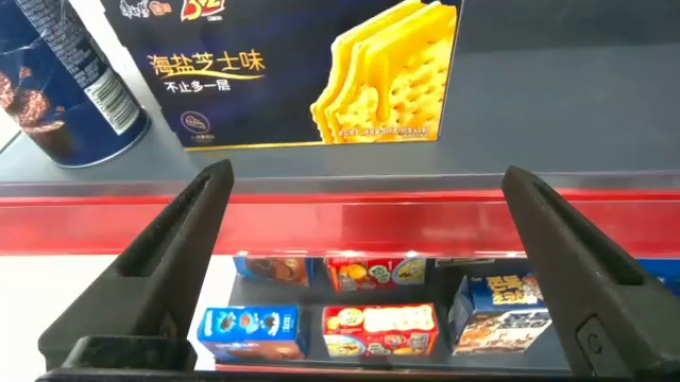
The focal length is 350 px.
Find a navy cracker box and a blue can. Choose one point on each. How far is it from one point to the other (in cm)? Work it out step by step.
Navy cracker box: pixel (319, 74), depth ~ 17.7 cm
Blue can: pixel (64, 96), depth ~ 19.0 cm
Offset across the image ~ 14.4 cm
Depth offset = 19.0 - 17.7 = 1.3 cm
Straight-line distance = sqrt(offset across the image**2 + depth offset**2) = sqrt(14.4**2 + 1.3**2) = 14.5 cm
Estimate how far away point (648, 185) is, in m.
0.188
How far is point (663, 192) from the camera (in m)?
0.188
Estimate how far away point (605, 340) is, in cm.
7.5
